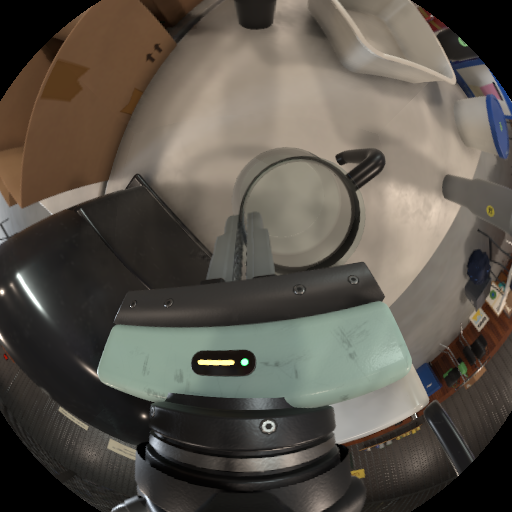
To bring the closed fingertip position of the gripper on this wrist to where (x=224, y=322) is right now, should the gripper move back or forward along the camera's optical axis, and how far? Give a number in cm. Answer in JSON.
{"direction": "back", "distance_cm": 9.5}

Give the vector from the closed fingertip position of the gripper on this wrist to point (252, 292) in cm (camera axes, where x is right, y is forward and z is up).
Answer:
(0.8, -8.7, -4.0)

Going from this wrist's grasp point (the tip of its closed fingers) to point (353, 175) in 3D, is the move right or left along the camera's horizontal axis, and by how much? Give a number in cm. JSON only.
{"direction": "right", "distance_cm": 8.4}

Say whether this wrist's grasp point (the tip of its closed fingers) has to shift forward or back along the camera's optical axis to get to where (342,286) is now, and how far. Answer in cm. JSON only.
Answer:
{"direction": "back", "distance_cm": 9.2}

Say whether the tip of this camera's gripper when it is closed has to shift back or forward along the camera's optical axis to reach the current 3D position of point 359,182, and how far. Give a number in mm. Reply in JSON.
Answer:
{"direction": "back", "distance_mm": 35}

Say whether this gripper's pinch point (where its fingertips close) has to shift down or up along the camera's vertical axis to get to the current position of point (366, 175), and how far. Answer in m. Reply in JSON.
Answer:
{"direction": "up", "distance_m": 0.035}

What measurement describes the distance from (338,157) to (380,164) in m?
0.09

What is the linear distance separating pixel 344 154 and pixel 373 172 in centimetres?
8.0

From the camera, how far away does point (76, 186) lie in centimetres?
17.3

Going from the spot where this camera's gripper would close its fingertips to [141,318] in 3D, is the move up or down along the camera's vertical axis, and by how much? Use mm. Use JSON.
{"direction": "down", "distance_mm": 52}

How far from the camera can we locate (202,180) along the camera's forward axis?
0.872 feet

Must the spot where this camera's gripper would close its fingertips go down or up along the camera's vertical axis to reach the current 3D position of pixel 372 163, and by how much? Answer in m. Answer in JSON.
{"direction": "up", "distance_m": 0.046}

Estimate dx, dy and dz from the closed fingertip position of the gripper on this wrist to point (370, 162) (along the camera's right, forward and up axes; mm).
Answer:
(99, -41, 47)

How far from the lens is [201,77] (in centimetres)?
17.9

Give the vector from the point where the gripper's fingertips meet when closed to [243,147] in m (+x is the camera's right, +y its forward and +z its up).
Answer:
(-0.010, 0.092, 0.139)

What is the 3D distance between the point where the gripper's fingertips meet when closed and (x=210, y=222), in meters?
0.17

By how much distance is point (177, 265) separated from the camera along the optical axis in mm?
215

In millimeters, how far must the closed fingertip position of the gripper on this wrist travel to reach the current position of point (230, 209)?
151

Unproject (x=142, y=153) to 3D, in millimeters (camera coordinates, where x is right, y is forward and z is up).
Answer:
(-200, 237, 180)
